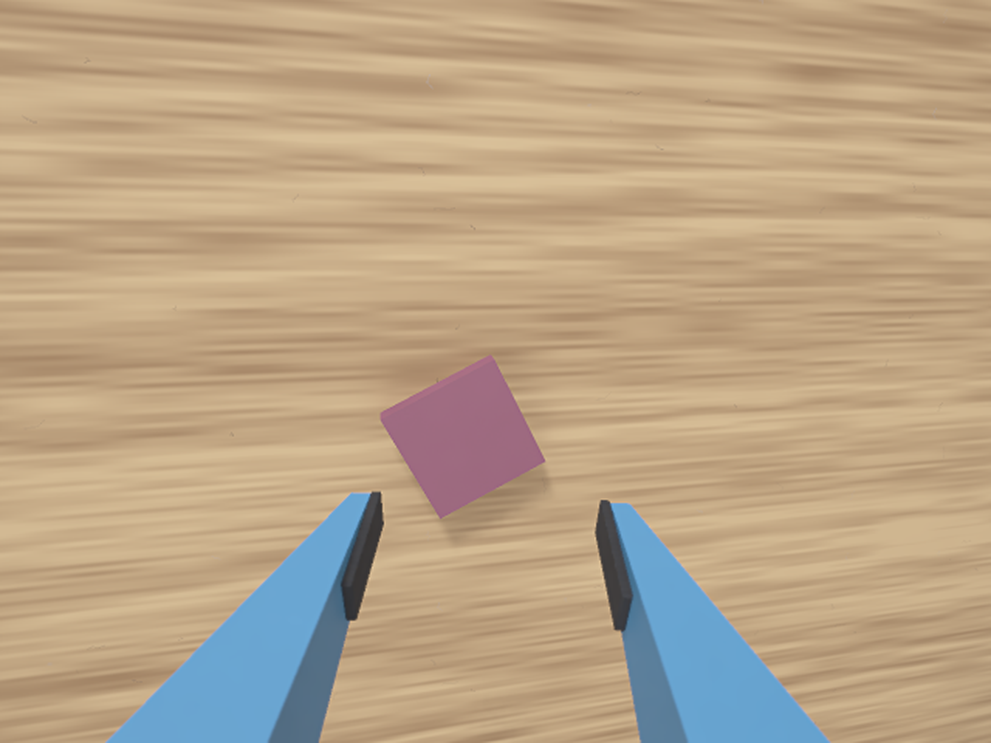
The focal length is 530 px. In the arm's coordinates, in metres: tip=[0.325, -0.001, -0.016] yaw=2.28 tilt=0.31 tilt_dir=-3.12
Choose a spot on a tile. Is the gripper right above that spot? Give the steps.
Tile: pixel (463, 437)
Where the gripper would land: (456, 420)
Gap right in the image ~ 0.003 m
Gap up in the image ~ -0.006 m
Image right, in the arm's axes = (cos(yaw), sin(yaw)) = (cos(2.28), sin(2.28)) = (-0.651, 0.759)
Image up, in the arm's axes = (-sin(yaw), cos(yaw)) = (-0.759, -0.651)
Move = gap right * image right + gap up * image up = 0.003 * (-0.651, 0.759) + (-0.006) * (-0.759, -0.651) = (0.003, 0.006) m
Goal = tip + move = (0.325, -0.001) + (0.003, 0.006) = (0.328, 0.005) m
Distance to move = sqrt(0.003**2 + 0.006**2) = 0.007 m
Lined up (within 0.02 m)? 0.007 < 0.02, so yes
